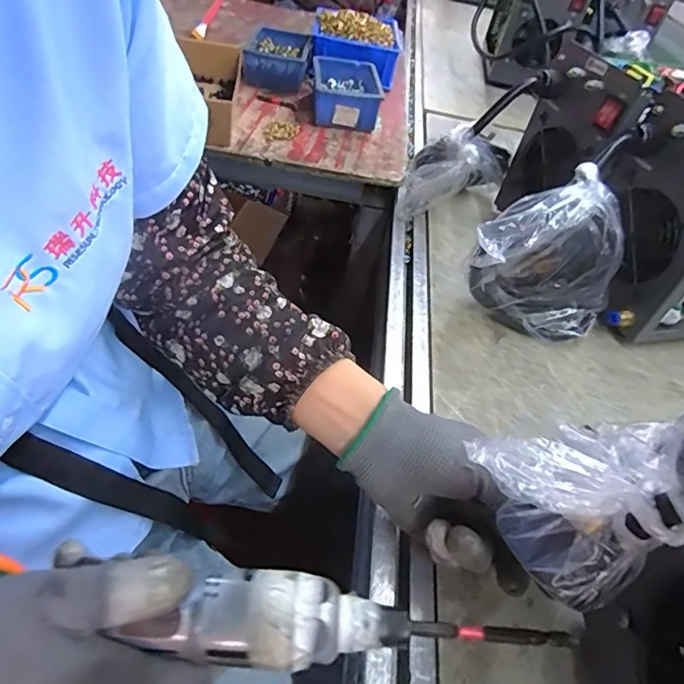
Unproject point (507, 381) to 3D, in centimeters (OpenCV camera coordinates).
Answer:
(14.6, 3.5, 46.1)

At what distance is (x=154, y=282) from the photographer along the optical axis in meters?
0.367

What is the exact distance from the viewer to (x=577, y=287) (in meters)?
0.471

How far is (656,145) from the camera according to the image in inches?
18.17

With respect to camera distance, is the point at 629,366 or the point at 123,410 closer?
the point at 123,410

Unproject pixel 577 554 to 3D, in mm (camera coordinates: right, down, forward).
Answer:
(98, 88, 221)

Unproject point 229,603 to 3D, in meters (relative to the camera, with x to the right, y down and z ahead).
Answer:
(-0.052, 0.121, 0.242)

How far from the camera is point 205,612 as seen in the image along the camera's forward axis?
24.1 centimetres

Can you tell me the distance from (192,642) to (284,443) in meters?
0.334

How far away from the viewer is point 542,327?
50.0 centimetres

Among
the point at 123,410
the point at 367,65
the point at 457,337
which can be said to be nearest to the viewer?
the point at 123,410

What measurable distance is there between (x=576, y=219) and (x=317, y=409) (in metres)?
0.274

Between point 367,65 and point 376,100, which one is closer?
point 376,100

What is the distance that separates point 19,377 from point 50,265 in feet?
0.176

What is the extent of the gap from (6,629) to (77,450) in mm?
165

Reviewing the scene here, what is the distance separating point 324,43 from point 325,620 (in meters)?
0.840

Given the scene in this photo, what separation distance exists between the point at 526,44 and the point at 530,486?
102.0cm

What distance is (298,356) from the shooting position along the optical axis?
327 millimetres

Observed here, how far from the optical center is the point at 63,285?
244mm

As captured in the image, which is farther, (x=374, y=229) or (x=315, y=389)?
(x=374, y=229)

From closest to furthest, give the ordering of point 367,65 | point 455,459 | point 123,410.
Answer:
point 455,459, point 123,410, point 367,65

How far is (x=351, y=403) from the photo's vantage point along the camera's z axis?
0.322m

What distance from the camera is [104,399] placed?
0.368 metres
